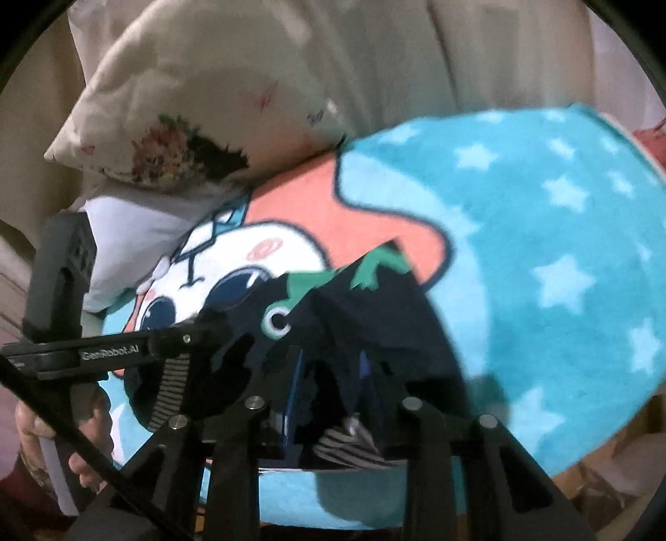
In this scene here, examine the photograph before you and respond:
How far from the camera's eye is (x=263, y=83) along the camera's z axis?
0.623ft

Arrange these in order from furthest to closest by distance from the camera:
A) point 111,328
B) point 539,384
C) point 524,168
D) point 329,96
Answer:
point 111,328 > point 329,96 > point 524,168 > point 539,384

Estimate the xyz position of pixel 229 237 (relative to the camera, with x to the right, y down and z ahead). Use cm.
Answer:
(-12.7, -6.2, 30.4)

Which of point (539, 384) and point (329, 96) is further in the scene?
point (329, 96)

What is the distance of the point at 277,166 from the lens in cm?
31.7

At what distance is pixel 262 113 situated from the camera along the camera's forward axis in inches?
8.73

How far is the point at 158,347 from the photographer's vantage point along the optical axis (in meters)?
0.10

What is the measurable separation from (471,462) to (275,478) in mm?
157

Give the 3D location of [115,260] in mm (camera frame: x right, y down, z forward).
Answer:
(-330, -40, 290)

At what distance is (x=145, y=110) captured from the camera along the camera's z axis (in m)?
0.16

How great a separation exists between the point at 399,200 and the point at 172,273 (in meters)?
0.33

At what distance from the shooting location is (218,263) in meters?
0.29

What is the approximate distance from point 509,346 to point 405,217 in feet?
0.47

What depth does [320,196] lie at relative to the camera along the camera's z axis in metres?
0.27

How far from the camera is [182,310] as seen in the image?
0.28 metres

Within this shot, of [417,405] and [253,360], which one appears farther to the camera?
[253,360]

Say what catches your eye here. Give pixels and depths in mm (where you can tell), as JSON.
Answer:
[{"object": "blanket", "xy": [541, 249], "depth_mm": 151}, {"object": "white pillow", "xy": [137, 232], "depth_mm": 294}, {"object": "pants", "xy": [374, 308]}, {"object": "floral pillow", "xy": [195, 108], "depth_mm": 184}]

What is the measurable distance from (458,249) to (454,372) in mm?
104
